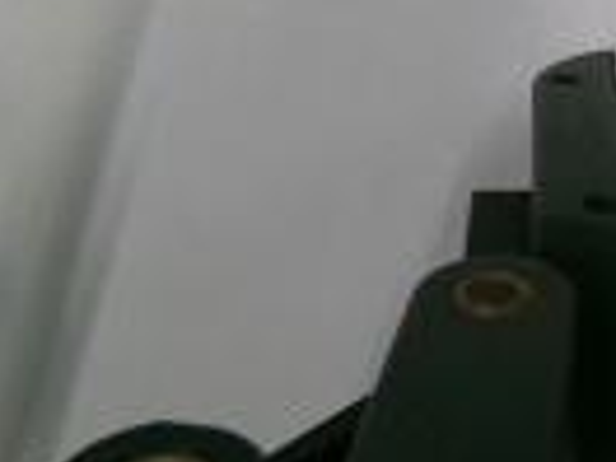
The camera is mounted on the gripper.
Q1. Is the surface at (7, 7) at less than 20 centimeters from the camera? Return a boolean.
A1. True

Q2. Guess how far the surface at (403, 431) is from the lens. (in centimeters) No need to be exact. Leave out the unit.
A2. 6

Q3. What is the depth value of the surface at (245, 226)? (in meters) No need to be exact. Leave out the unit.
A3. 0.12

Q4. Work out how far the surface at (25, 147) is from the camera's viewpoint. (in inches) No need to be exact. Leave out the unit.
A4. 5

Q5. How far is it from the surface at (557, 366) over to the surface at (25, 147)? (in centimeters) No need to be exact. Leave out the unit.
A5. 8

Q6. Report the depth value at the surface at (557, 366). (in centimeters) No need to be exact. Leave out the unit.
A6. 6

